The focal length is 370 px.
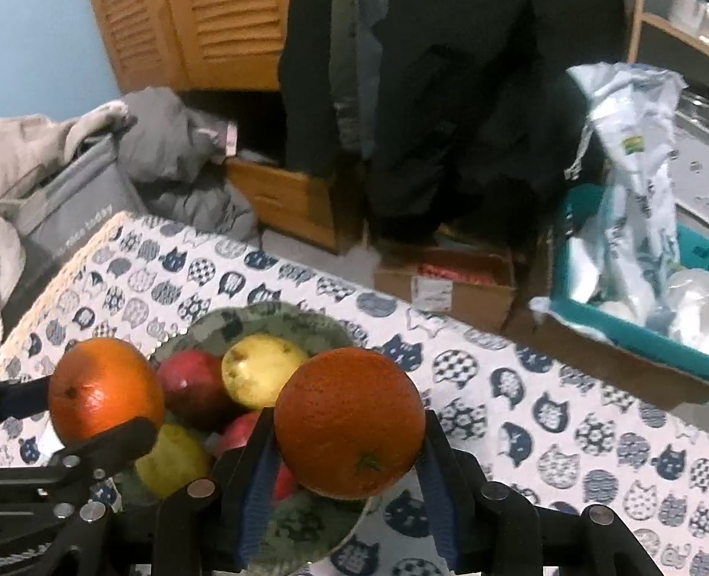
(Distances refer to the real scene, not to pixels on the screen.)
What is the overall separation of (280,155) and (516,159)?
2.078ft

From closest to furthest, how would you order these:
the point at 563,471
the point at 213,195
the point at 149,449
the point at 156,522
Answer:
the point at 156,522, the point at 149,449, the point at 563,471, the point at 213,195

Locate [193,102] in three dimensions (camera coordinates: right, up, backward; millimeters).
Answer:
(-404, 485, -807)

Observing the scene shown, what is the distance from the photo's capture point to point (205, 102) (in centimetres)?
83.0

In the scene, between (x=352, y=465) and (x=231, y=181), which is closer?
(x=352, y=465)

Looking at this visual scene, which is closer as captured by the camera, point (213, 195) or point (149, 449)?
point (149, 449)

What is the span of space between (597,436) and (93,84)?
1357mm

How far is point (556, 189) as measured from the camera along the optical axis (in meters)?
0.48

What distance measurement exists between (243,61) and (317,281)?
0.55m

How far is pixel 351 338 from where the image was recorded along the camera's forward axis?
336 millimetres

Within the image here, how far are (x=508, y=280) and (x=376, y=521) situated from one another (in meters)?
0.54

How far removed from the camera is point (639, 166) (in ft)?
1.07

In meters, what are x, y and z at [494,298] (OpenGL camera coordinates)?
(0.258, -0.016, -0.656)

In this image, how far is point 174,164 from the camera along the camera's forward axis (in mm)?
702

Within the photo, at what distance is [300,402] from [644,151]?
18.17 inches

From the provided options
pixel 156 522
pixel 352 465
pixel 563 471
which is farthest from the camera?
pixel 563 471

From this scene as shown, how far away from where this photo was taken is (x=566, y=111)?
384 millimetres

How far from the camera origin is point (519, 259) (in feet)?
2.27

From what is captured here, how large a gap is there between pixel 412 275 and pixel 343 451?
0.60 m

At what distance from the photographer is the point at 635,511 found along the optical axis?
8.51 inches

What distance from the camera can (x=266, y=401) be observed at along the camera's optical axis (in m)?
0.26

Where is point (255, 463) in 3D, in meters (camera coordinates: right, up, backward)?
(-0.024, -0.042, -0.081)
